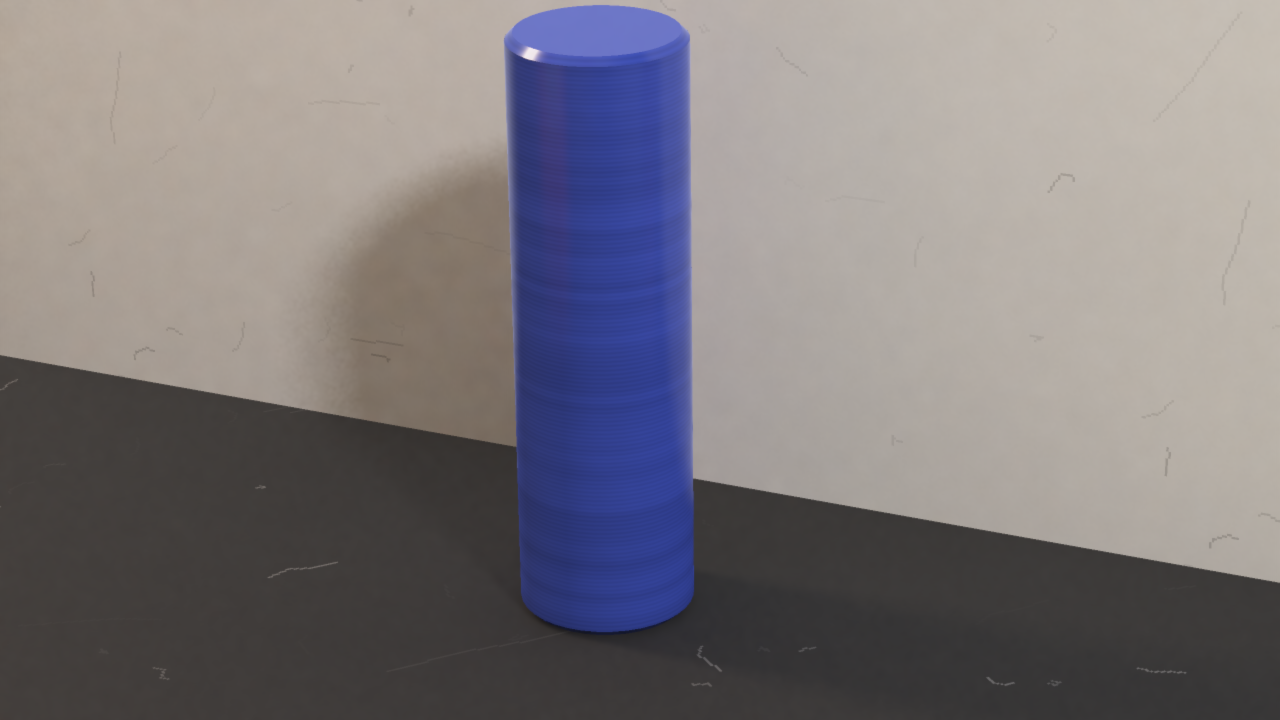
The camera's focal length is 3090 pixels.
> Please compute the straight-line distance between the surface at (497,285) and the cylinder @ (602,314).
0.07 m.
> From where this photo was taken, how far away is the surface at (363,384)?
0.52 m.
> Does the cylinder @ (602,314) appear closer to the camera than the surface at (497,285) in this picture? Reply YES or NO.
YES.
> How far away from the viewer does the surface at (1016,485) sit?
0.47 m.
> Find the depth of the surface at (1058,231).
0.45 m.
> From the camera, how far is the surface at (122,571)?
0.47 m.
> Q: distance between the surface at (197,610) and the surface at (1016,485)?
0.13 m.
